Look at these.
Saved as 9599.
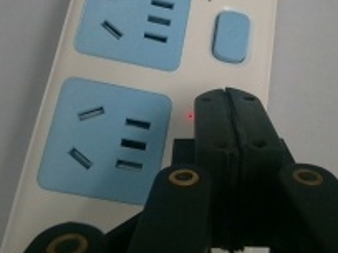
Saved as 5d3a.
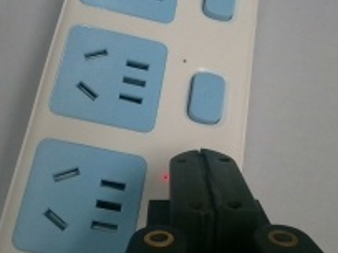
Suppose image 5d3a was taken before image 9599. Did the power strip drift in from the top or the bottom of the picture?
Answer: The bottom.
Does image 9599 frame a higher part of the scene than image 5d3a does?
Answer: No.
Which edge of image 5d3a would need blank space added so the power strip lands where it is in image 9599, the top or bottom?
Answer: Bottom.
